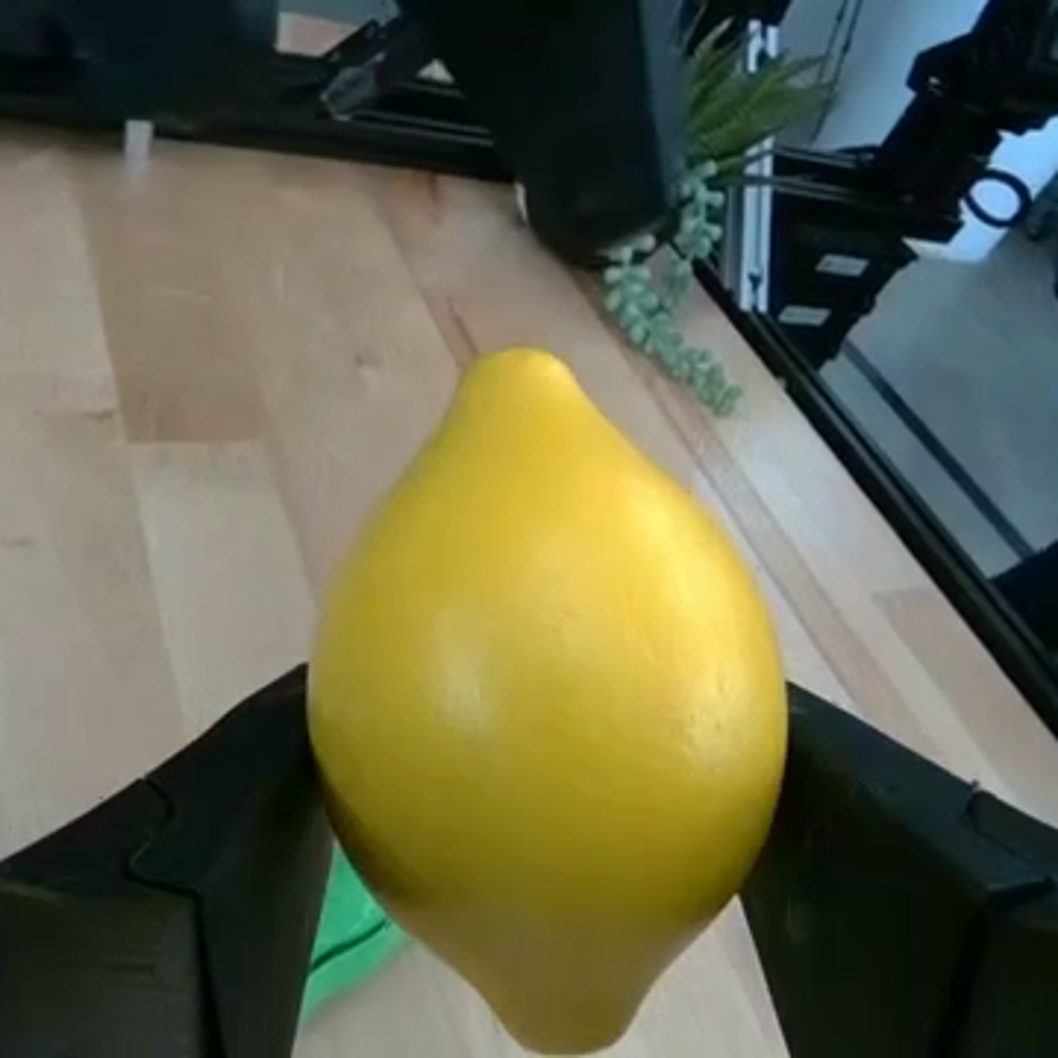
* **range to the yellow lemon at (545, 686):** 7 centimeters
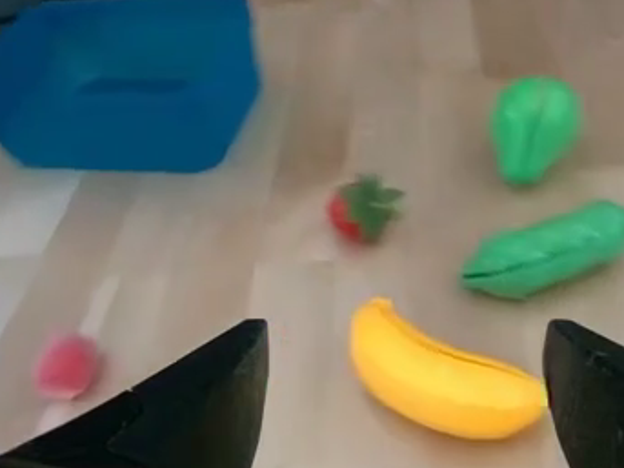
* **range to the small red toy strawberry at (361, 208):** 31 centimeters
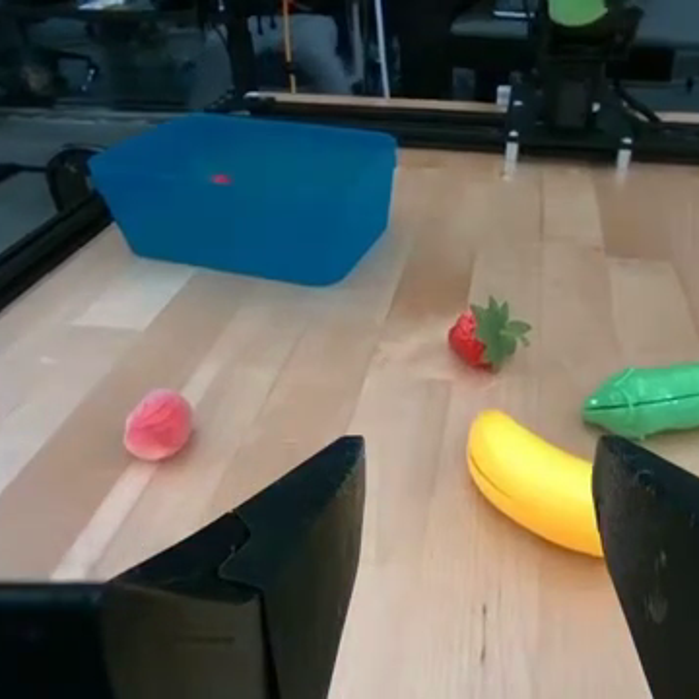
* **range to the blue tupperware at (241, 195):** 38 centimeters
